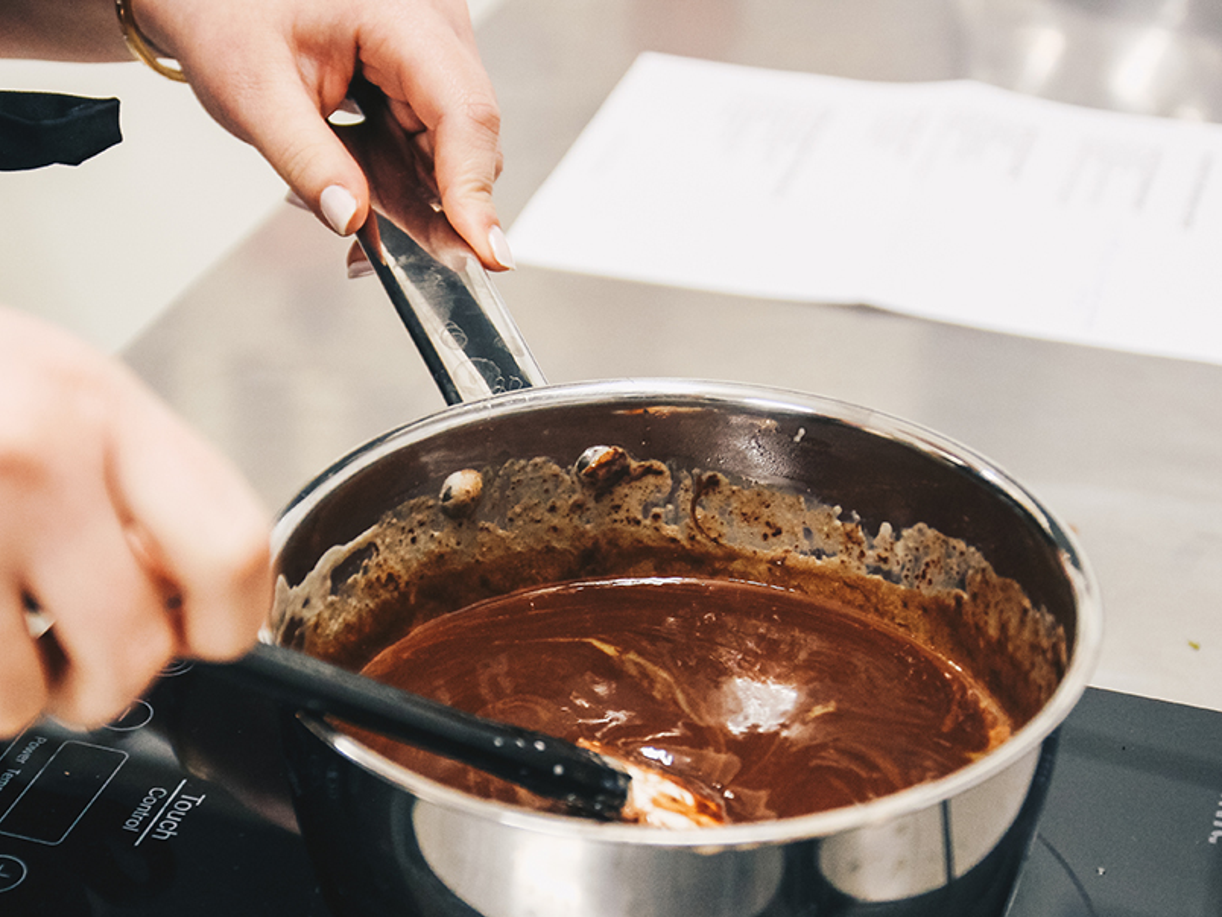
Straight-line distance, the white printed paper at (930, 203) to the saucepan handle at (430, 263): 32.8 cm.
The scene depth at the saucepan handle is 61.2 cm.
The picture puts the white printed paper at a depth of 87.4 cm.
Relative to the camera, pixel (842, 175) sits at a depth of 89.3 cm.
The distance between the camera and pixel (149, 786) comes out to 58.0 cm.
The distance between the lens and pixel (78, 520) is 42.1 cm.
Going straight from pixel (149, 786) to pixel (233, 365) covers 24.5 cm.
